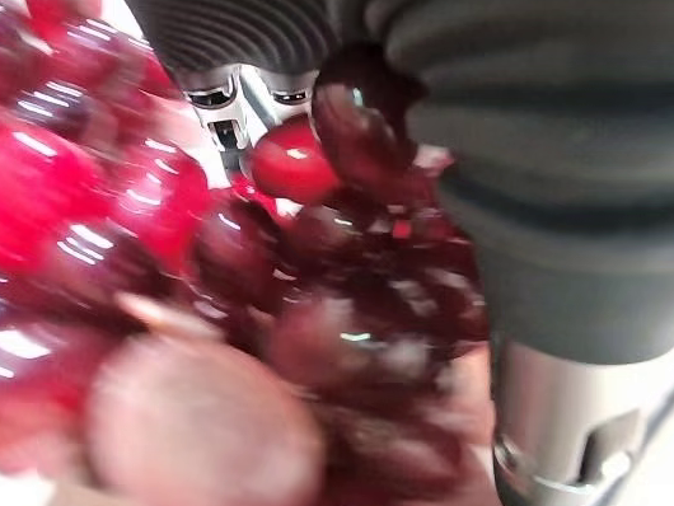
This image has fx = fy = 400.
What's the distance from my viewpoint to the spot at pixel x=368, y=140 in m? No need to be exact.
Around 0.08 meters.
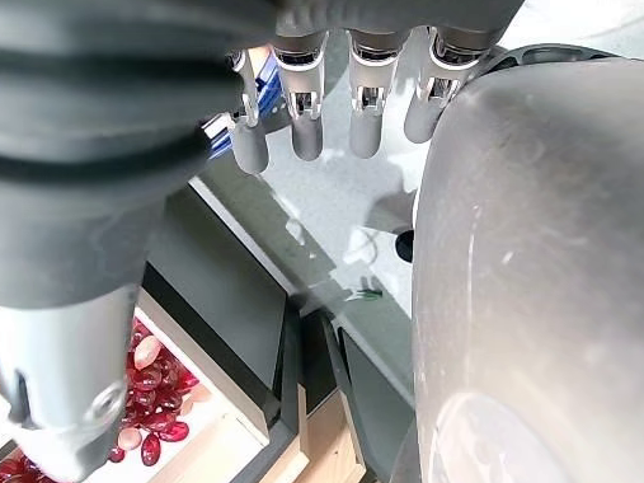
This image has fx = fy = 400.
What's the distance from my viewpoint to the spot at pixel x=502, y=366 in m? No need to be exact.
Around 0.10 meters.
